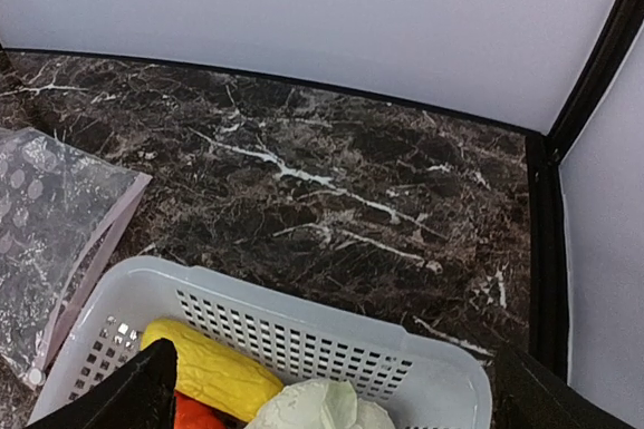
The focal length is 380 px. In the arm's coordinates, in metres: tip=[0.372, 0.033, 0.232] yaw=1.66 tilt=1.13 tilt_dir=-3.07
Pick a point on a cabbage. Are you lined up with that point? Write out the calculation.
Cabbage: pixel (315, 410)
Going straight down, the gripper lands at: (327, 406)
Gap right in the image: about -0.007 m
Gap up in the image: about -0.002 m
Image right, in the arm's axes = (cos(yaw), sin(yaw)) = (cos(1.66), sin(1.66)) = (-0.089, 0.996)
Image up, in the arm's axes = (-sin(yaw), cos(yaw)) = (-0.996, -0.089)
Move = gap right * image right + gap up * image up = -0.007 * (-0.089, 0.996) + (-0.002) * (-0.996, -0.089) = (0.003, -0.007) m
Goal = tip + move = (0.372, 0.033) + (0.003, -0.007) = (0.375, 0.026) m
Length of the move = sqrt(0.003^2 + (-0.007)^2) = 0.008 m
Lined up (within 0.02 m)? 0.008 < 0.02, so yes
